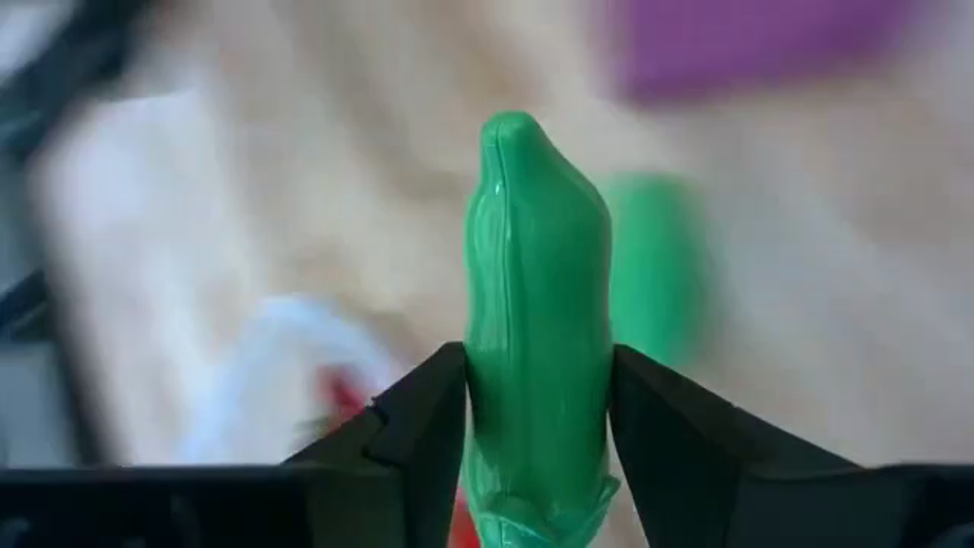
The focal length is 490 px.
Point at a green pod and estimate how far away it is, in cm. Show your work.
Position in the image: (536, 306)
Opposite edges: (466, 329), (609, 329)
Apparent size = 609 - 466 = 143 px
Real size: about 2.8 cm
Distance from the camera = focal length * real size / apparent size = 490 * 2.8 / 143 = 9.6 cm
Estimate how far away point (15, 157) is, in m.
0.42
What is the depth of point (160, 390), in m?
0.34
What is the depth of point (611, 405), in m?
0.10
